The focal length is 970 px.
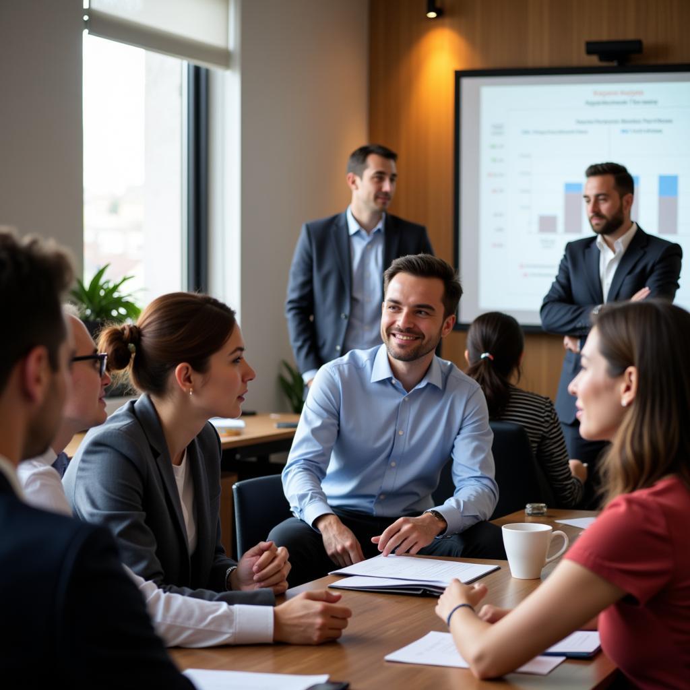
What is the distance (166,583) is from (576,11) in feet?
17.2

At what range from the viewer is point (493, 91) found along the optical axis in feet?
20.4

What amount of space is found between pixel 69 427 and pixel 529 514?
129cm

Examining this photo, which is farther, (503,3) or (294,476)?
(503,3)

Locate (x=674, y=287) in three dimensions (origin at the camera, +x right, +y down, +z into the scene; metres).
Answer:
(1.52, -0.27, 4.48)

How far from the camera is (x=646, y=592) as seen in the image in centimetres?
135

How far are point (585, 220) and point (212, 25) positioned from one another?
256cm

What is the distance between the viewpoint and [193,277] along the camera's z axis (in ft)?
18.2

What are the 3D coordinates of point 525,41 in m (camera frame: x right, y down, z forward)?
(1.17, -1.96, 6.26)

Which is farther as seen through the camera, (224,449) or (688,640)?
(224,449)

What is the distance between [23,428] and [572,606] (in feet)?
2.58

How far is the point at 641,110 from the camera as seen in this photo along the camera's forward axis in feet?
19.6

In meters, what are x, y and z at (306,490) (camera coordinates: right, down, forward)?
(-0.11, 0.40, 2.66)

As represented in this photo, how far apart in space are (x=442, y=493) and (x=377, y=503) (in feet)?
1.46

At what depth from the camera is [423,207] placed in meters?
6.56

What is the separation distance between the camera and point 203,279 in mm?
5586

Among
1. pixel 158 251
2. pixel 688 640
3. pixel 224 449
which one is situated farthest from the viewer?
pixel 158 251

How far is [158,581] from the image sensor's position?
1.81 m

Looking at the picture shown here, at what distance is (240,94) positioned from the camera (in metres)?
5.49

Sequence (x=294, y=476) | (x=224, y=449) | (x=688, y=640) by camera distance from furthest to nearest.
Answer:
(x=224, y=449)
(x=294, y=476)
(x=688, y=640)

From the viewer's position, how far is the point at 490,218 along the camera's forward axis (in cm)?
628

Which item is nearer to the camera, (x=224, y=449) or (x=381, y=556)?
(x=381, y=556)

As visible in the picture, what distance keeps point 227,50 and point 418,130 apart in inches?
63.3
